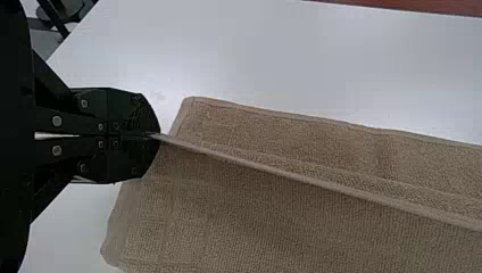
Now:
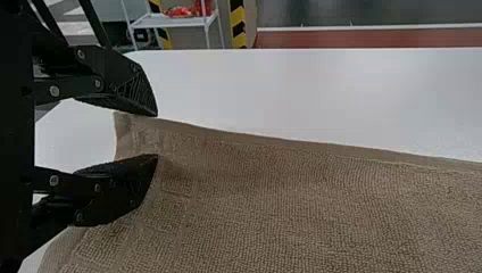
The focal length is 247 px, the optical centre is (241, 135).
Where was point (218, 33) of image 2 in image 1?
out of view
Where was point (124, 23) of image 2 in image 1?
out of view
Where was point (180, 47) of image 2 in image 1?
out of view
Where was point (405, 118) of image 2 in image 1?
[371, 80]
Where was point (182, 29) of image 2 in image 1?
out of view
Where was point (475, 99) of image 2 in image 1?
[429, 67]
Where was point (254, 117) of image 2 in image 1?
[250, 70]
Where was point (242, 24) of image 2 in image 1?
out of view
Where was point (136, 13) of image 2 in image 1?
out of view
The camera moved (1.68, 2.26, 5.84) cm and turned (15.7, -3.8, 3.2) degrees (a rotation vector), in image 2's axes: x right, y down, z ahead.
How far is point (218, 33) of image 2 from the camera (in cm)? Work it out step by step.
In image 1: out of view, so can't triangulate
Estimated depth ~ 194.4 cm
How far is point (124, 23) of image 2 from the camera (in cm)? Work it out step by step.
In image 1: out of view, so can't triangulate
Estimated depth ~ 213.5 cm
